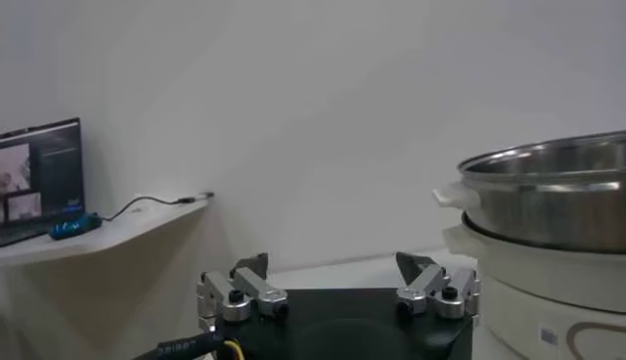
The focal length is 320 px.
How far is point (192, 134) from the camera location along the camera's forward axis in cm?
76.7

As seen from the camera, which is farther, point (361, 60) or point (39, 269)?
point (39, 269)

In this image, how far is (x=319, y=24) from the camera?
699mm

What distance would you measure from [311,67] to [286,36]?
88mm

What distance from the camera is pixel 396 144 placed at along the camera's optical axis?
0.714 metres

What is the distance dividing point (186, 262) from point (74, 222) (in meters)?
0.312

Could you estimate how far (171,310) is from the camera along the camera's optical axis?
84.0 cm

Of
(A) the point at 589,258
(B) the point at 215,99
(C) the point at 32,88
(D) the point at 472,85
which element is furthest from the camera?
(C) the point at 32,88

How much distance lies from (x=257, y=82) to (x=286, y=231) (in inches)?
13.86

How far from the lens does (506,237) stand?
1.106 ft

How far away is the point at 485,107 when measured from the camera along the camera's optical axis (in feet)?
2.227

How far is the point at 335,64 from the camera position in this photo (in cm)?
70.6

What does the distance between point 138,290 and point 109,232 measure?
38.3cm

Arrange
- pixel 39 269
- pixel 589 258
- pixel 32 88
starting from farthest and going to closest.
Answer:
pixel 39 269 > pixel 32 88 > pixel 589 258

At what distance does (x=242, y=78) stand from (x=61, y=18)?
47.6cm

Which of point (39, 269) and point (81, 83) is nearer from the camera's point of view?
point (81, 83)

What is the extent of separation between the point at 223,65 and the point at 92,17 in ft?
1.132

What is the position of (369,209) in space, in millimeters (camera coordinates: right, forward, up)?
(122, 742, -62)

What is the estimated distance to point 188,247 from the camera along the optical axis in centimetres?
80.8

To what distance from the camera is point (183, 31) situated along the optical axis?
0.737 meters

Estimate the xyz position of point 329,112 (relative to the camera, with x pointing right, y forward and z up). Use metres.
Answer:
(0.029, 0.722, 0.159)

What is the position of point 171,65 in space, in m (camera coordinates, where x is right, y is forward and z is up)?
(-0.340, 0.751, 0.277)
